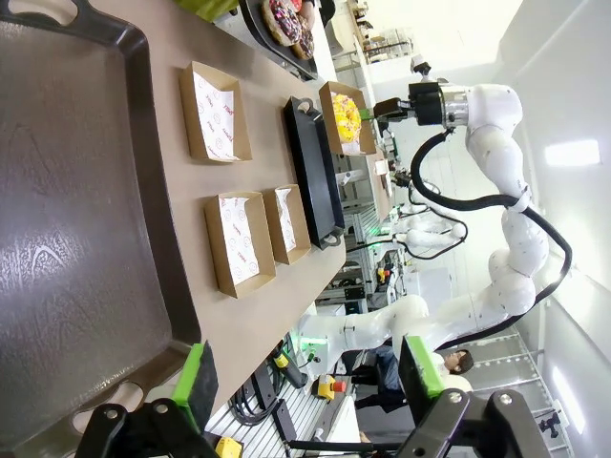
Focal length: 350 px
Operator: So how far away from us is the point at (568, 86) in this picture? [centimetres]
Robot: I'd estimate 220.9 centimetres.
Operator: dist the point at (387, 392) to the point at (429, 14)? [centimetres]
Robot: ~428.0 centimetres
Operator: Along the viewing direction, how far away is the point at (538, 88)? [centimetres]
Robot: Roughly 275.3 centimetres.
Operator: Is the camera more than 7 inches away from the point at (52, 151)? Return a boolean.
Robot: True
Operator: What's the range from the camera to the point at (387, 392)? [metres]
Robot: Looks like 3.068 metres.
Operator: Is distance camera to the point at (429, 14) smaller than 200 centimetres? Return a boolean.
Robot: False
